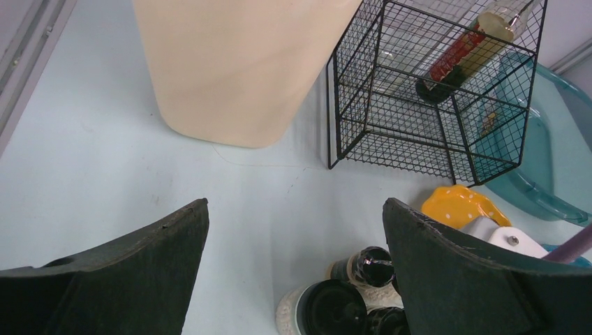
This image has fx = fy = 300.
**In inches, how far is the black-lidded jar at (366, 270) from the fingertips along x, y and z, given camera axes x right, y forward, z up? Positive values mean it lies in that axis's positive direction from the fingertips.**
(2.8, 5.9, -3.3)

